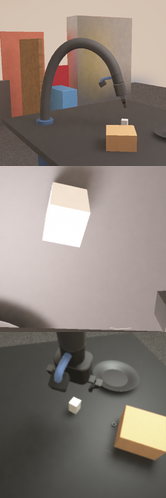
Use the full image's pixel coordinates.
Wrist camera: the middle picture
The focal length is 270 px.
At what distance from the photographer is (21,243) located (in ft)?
0.837

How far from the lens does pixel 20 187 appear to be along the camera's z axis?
222 mm

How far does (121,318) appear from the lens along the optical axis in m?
0.324

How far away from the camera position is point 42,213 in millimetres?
237

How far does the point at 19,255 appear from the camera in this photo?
0.264m

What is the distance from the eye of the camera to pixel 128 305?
0.312 m

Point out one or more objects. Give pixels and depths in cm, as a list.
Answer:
- block (66, 214): 19.1 cm
